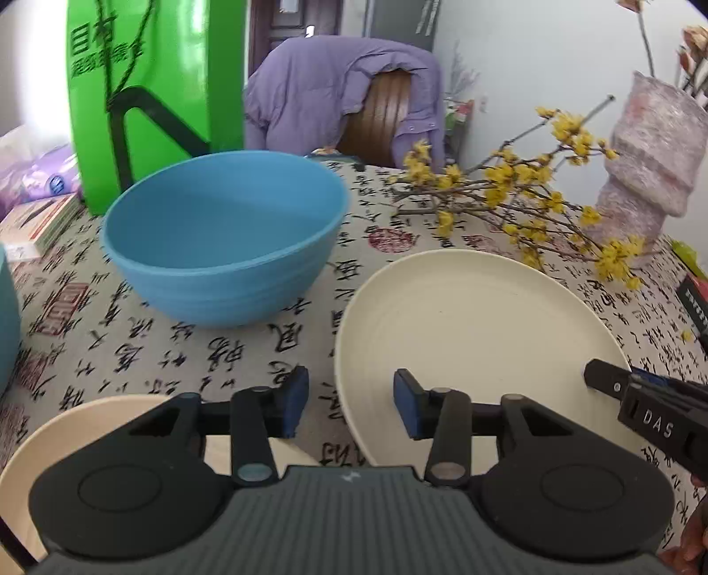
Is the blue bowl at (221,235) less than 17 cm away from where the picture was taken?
No.
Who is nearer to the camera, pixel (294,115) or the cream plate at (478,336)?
The cream plate at (478,336).
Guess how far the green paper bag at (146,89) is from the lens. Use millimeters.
About 202 mm.
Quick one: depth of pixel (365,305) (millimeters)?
About 188 mm.
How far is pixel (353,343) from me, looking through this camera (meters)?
About 0.174 m.
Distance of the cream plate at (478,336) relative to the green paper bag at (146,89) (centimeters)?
About 33.2 cm.
